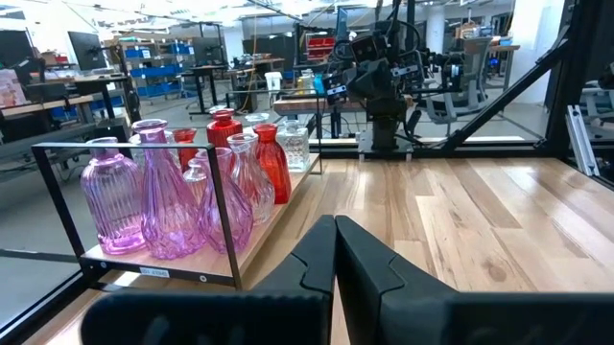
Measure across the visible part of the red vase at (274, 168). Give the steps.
Actual size ≈ 11.7 cm
Endpoints: (261, 123), (284, 202)
Size in the image = √((284 − 261)² + (202 − 123)²) = 82 px
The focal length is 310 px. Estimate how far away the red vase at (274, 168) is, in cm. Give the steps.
Distance = focal length × actual size ÷ size in the image = 310 × 11.7 ÷ 82 = 44.2 cm
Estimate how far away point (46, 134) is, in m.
3.18
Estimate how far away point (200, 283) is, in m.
0.33
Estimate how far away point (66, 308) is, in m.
0.34
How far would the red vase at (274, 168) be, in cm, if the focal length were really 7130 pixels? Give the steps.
Distance = focal length × actual size ÷ size in the image = 7130 × 11.7 ÷ 82 = 1017.3 cm
